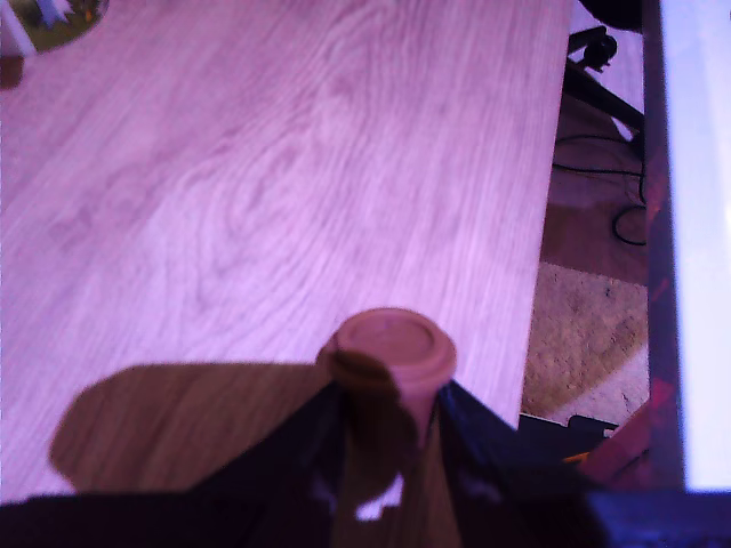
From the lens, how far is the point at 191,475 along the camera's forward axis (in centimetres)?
14.0

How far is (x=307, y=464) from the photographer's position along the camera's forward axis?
0.307 ft

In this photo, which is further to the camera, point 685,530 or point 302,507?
point 302,507

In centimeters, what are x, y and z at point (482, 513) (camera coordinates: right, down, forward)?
(2.1, 4.2, 9.2)

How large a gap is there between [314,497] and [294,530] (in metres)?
0.013

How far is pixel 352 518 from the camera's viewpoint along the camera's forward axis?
5.32 inches

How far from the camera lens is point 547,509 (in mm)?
65

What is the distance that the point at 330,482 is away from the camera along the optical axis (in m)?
0.112

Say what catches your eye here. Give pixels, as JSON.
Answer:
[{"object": "table", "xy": [262, 195]}, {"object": "brown coffee capsule", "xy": [385, 352]}]

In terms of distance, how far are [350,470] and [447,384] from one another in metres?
0.040

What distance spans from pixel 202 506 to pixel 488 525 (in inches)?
2.09

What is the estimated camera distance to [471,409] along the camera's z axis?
4.28 inches

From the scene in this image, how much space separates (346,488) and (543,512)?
0.260 ft

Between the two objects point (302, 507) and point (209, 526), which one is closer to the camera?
point (209, 526)

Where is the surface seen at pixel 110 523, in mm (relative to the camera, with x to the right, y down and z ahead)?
(-27, 27, 56)

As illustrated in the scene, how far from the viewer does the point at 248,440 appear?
14.5 centimetres

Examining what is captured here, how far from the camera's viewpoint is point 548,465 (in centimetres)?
8.7
